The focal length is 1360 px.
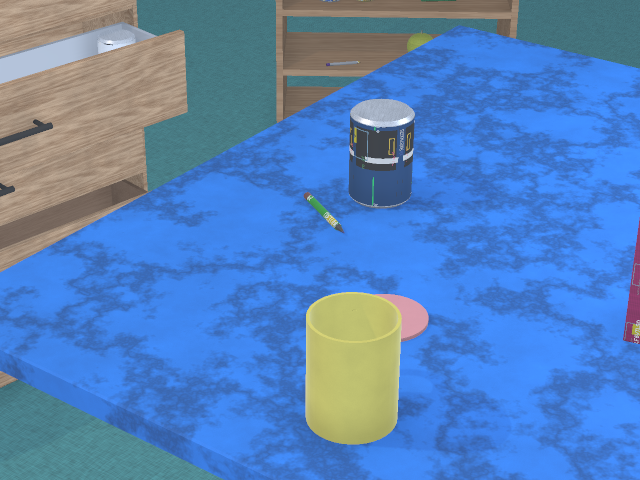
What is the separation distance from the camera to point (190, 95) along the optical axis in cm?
374.8

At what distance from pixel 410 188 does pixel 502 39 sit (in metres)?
0.565

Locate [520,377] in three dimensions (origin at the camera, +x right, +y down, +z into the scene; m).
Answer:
(0.189, 0.130, 1.287)

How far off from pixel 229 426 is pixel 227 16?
3220 mm

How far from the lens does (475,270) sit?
146.2 centimetres

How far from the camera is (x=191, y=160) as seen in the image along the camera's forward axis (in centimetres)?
338.6

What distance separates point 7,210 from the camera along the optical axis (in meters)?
2.378

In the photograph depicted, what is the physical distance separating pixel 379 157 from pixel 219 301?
275mm

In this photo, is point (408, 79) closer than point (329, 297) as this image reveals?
No

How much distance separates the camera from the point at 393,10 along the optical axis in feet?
11.081

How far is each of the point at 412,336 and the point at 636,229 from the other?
1.158ft

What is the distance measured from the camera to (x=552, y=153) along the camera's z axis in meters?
1.721

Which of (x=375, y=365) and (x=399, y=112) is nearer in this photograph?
(x=375, y=365)

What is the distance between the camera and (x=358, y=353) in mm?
1148

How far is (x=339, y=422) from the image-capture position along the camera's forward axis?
118.5 centimetres

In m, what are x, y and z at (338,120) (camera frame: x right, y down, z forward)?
(0.024, -0.158, 1.806)

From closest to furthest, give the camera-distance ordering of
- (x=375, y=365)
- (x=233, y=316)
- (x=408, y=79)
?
(x=375, y=365) < (x=233, y=316) < (x=408, y=79)
